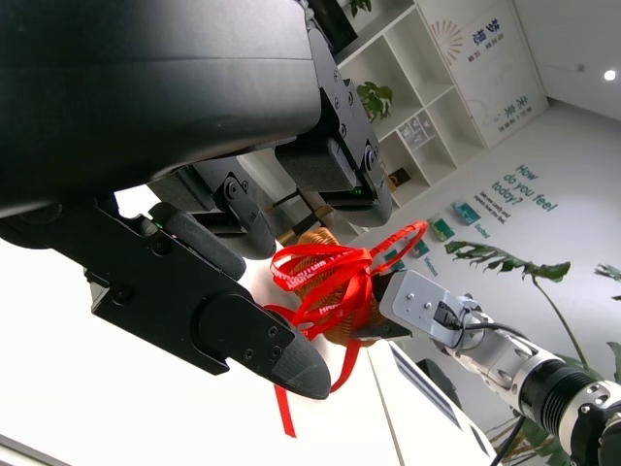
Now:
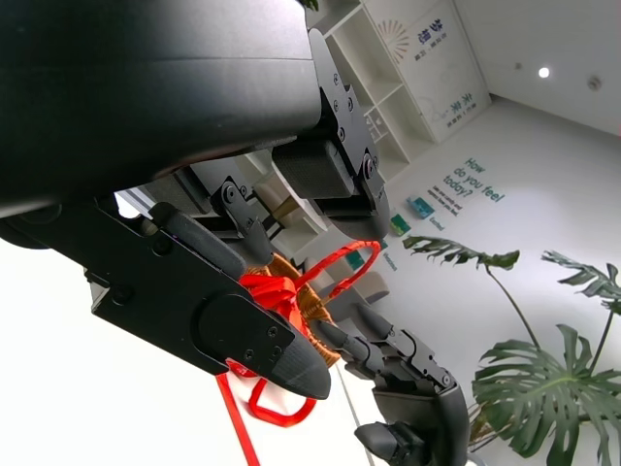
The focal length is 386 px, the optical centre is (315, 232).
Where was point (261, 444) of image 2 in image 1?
[292, 418]
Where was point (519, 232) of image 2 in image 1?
[572, 244]
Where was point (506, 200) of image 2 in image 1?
[558, 210]
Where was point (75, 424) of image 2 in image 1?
[133, 372]
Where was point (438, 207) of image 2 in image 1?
[484, 213]
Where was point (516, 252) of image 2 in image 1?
[567, 264]
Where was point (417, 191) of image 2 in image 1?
[463, 197]
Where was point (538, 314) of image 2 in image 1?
[587, 329]
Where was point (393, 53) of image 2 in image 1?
[445, 55]
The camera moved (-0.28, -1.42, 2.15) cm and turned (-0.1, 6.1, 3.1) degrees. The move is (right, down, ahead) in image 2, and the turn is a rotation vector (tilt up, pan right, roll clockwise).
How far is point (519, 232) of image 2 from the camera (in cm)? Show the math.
Match in image 1: (572, 244)
Lens distortion: small
Corrected for the turn = (572, 244) rotated by (0.1, -6.1, -3.1) degrees = (517, 231)
Parallax in x = 517 - 519 = -2 px, too small to triangulate
Estimated depth: about 304.3 cm
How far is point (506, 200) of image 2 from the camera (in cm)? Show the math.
Match in image 1: (558, 210)
Lens distortion: small
Corrected for the turn = (558, 210) rotated by (0.1, -6.1, -3.1) degrees = (503, 199)
Parallax in x = 503 - 506 = -3 px, too small to triangulate
Estimated depth: about 327.7 cm
